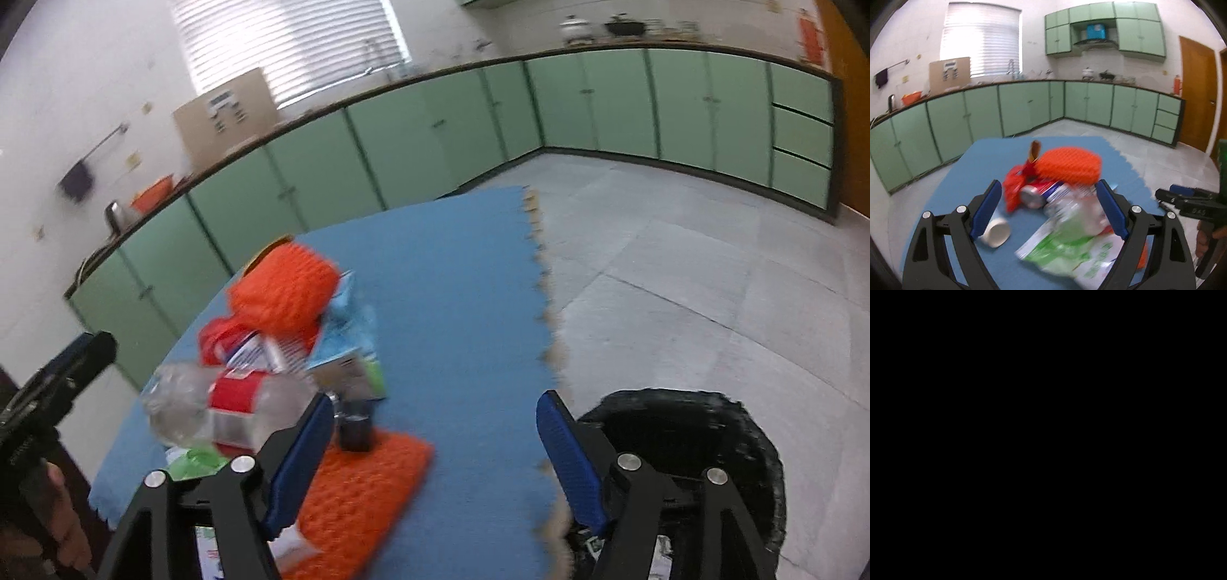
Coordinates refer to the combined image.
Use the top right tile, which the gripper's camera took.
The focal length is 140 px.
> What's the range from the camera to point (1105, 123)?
Somewhere near 84.1 inches.
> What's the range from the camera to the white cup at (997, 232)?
Somewhere near 6.6 inches.
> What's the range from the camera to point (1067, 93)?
Somewhere near 95.0 inches.
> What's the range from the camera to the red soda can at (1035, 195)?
Somewhere near 8.7 inches.
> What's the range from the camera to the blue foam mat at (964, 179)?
Somewhere near 12.6 inches.
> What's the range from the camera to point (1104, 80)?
Somewhere near 82.3 inches.
